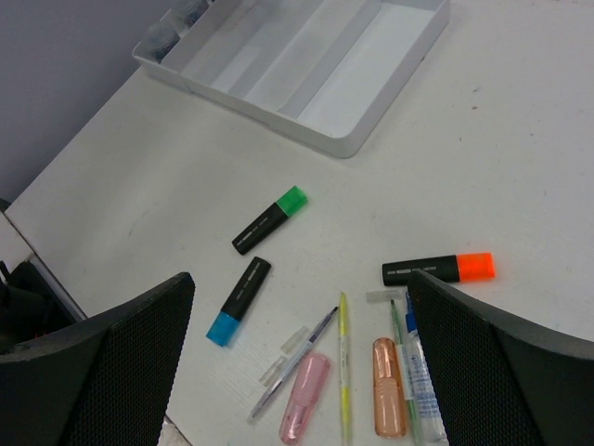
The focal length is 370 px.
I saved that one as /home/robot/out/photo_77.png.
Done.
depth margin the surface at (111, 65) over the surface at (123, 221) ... 148mm
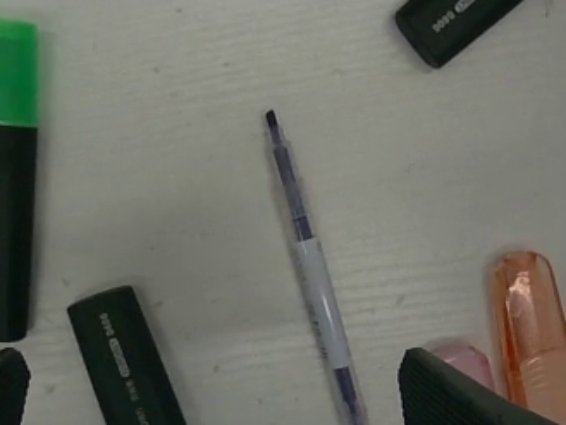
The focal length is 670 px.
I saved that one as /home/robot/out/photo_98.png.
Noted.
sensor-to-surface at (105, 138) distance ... 228mm
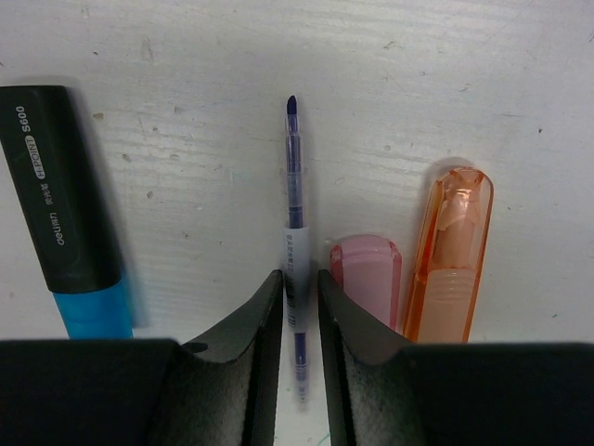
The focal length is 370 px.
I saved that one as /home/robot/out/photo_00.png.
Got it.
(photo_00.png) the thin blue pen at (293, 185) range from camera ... 133mm
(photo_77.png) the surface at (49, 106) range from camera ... 630mm
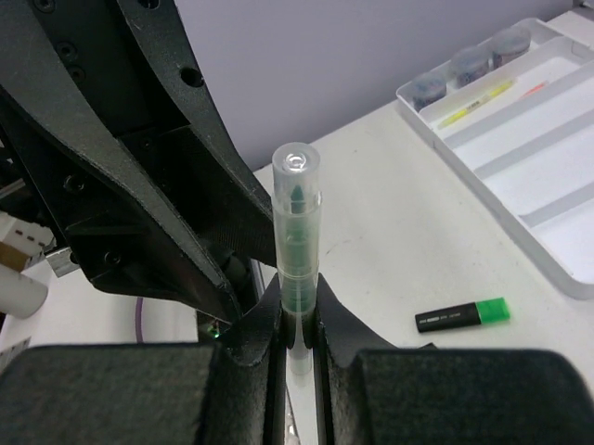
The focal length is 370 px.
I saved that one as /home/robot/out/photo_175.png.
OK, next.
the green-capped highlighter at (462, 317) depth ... 429mm
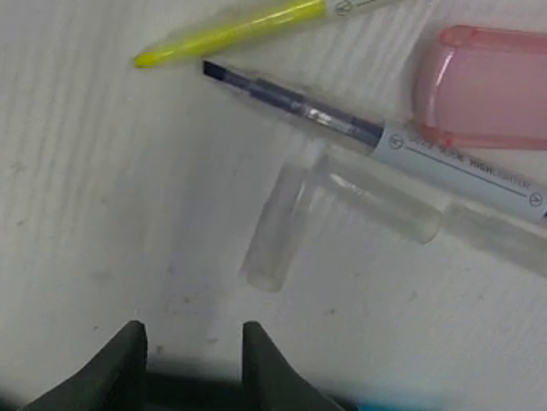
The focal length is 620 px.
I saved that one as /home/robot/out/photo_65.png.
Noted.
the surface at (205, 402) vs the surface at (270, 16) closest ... The surface at (270, 16)
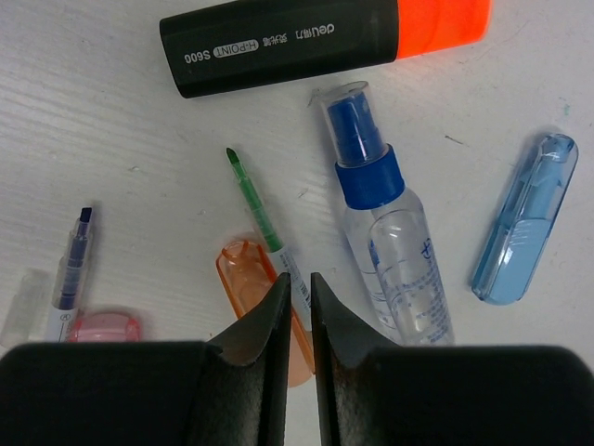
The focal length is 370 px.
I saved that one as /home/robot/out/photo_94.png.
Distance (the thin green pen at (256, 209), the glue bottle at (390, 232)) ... 54mm
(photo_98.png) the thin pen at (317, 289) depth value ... 240mm
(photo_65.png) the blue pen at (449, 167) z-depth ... 159mm
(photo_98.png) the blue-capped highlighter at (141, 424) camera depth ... 223mm
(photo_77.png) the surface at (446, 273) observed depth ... 352mm
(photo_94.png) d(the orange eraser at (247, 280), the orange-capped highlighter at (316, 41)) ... 93mm
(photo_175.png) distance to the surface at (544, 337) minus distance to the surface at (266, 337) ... 315mm
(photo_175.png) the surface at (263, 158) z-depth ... 794mm
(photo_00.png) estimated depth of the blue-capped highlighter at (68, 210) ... 125mm
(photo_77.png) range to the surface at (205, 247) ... 464mm
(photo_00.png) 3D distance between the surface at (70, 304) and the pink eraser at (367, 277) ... 114mm
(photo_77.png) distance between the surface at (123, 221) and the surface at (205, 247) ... 153mm
